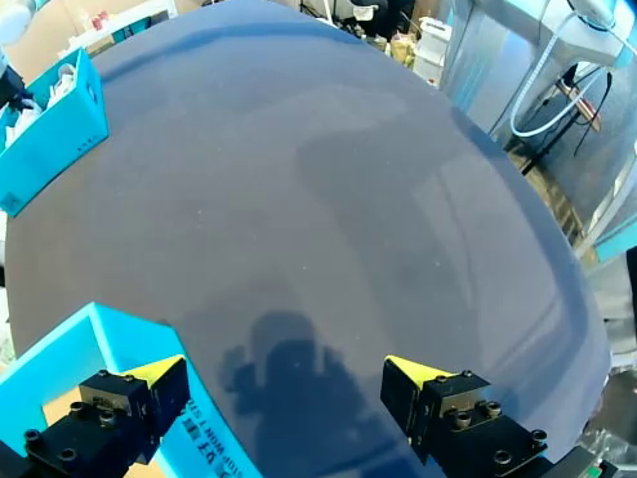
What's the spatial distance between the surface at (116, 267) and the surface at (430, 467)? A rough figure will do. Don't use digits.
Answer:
Forty-eight centimetres
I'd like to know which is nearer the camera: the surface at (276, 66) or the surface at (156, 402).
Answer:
The surface at (156, 402)
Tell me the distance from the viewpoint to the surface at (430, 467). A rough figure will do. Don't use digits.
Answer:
Twenty-two centimetres
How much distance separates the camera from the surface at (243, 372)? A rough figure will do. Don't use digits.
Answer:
Twenty-six centimetres
